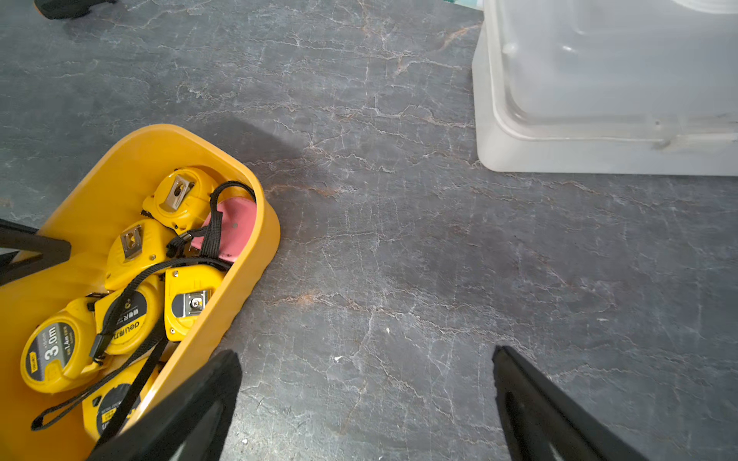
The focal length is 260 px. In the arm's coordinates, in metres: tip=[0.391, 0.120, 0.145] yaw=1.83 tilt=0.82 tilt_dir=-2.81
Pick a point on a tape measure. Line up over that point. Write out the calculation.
Tape measure: pixel (57, 365)
Going straight down, the gripper lands at: (376, 344)
Offset right in the image ~ -0.251 m
Offset up in the image ~ -0.016 m
Image right, in the arm's axes = (cos(yaw), sin(yaw)) = (cos(1.83), sin(1.83)) = (-0.256, 0.967)
Image up, in the arm's axes = (-sin(yaw), cos(yaw)) = (-0.967, -0.256)
Move = offset right * image right + offset up * image up = -0.251 * (-0.256, 0.967) + (-0.016) * (-0.967, -0.256) = (0.080, -0.239) m
Target = tip + move = (0.391, 0.120) + (0.080, -0.239) = (0.471, -0.119) m
Length of the move = sqrt(0.080**2 + (-0.239)**2) = 0.252 m
Lined up before moving (within 0.02 m)? 0.252 >= 0.02, so no
